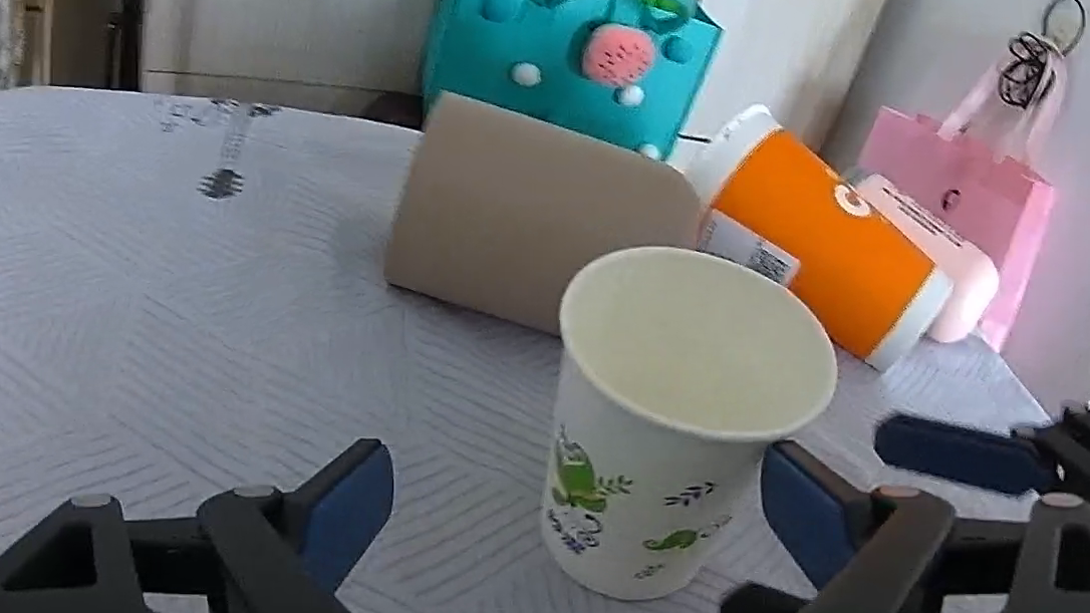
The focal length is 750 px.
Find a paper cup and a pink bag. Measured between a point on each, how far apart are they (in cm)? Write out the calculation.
Paper cup: pixel (691, 361), depth: about 19.1 cm
Pink bag: pixel (987, 190), depth: about 81.5 cm
Offset across the image: about 49.7 cm
Depth offset = 81.5 - 19.1 = 62.4 cm
Distance = sqrt(offset across the image^2 + depth offset^2) = sqrt(49.7^2 + 62.4^2) = 79.8 cm
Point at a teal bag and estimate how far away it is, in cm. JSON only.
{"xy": [590, 49], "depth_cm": 71.8}
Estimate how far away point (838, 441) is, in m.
0.286
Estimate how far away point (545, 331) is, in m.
0.275
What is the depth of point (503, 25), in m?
0.695
